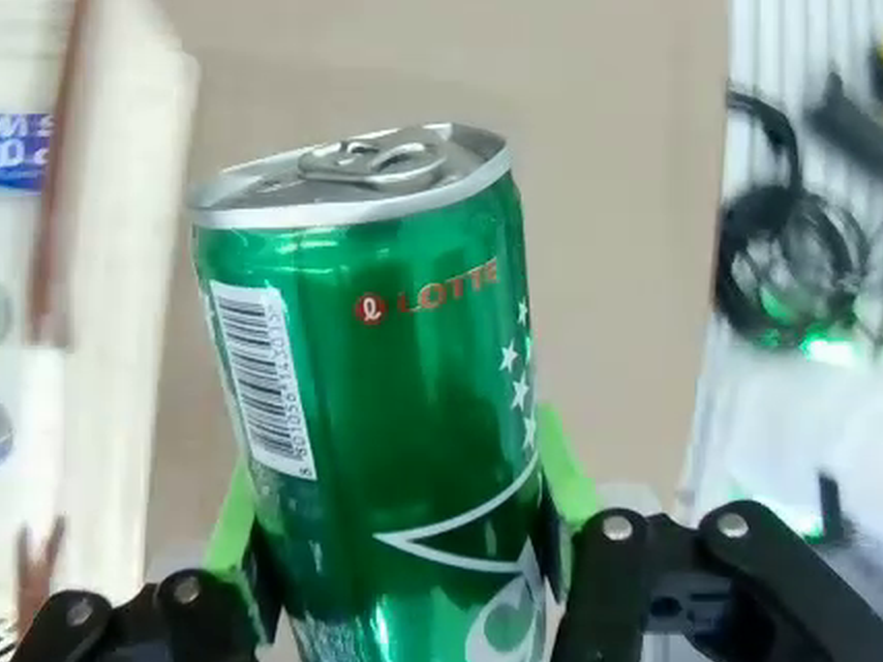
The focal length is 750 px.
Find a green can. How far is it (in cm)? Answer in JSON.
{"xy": [360, 259], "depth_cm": 9.4}
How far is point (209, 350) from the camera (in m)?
0.443
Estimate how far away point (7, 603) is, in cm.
40.6
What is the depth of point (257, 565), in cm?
11.7
